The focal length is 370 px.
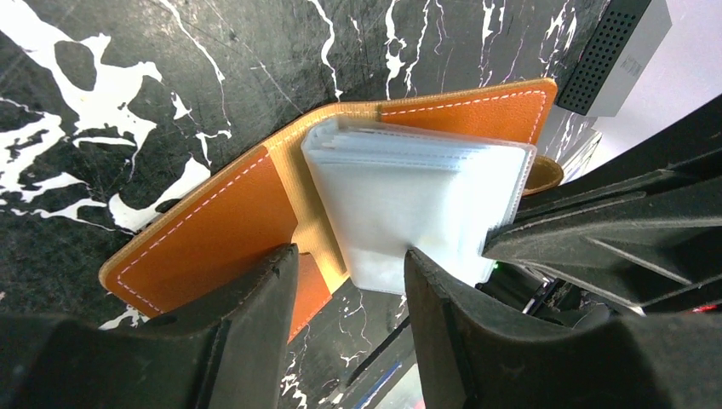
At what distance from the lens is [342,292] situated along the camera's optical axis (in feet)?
0.696

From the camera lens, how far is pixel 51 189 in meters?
0.081

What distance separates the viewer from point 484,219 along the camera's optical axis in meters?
0.131

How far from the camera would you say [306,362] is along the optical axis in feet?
0.742

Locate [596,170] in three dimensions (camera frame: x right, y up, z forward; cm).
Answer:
(9.1, 1.4, 13.8)

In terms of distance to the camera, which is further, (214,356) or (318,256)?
(318,256)

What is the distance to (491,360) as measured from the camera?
0.184 feet

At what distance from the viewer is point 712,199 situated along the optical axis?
0.115 m

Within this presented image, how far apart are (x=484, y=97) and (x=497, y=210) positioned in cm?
3.9

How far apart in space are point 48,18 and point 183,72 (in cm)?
2.6

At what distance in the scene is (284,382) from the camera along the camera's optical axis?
0.219 m

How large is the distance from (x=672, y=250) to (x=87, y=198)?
19.9 cm

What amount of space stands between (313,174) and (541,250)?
0.092 m

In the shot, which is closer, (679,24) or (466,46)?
(466,46)

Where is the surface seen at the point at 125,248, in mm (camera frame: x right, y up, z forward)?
(-62, -11, 98)

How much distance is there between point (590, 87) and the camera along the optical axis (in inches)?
11.87

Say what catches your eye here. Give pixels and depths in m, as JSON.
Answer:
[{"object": "card holder", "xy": [213, 230], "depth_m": 0.112}]

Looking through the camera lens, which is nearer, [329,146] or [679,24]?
[329,146]
